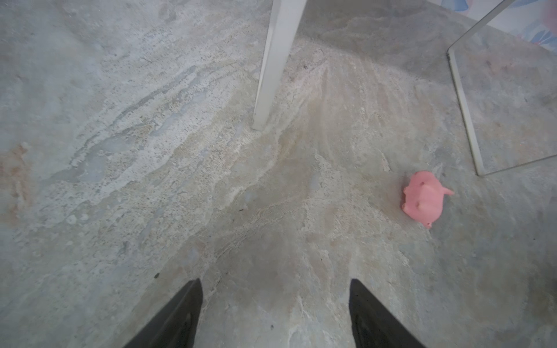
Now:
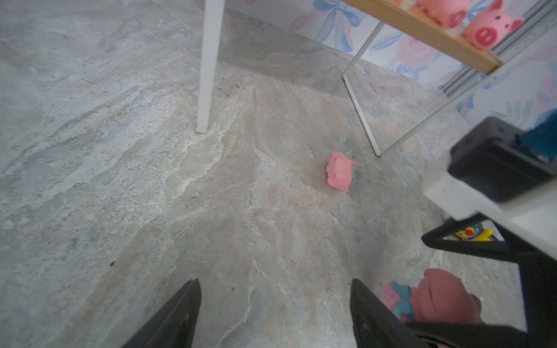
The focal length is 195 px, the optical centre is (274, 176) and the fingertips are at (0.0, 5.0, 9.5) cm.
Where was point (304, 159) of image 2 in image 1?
[376, 173]
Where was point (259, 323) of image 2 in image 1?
out of view
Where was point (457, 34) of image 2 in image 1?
out of view
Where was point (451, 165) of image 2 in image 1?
out of view
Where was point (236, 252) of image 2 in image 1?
[280, 283]
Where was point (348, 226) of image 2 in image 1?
[421, 270]
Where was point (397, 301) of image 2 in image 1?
out of view
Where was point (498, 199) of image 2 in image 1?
out of view
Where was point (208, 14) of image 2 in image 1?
out of view
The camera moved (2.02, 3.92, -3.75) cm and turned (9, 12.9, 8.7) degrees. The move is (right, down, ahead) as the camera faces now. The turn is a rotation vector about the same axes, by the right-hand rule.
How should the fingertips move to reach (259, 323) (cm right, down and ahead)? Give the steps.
Match in image 1: out of view, so can't triangulate
Depth by eye ~ 15.7 cm
Right of the camera ~ -1.2 cm
Down from the camera ~ 11.0 cm
From the fingertips = (right, down, depth) - fingertips = (-1.2, 11.0, 15.7) - (0.0, 5.0, 9.5) = (-1.2, 6.0, 6.2) cm
If I closed now, would that point be between the fingertips? no
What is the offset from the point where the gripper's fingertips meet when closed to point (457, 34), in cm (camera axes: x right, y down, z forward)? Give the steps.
Match in image 1: out of view, so can't triangulate
Depth by eye ~ 18.8 cm
Right of the camera ~ 17.7 cm
Down from the camera ~ -12.9 cm
From the fingertips = (right, down, depth) - fingertips = (17.7, -12.9, 18.8) - (0.0, 5.0, 9.5) = (17.7, -17.9, 9.3) cm
If I closed now, would that point be between the fingertips? no
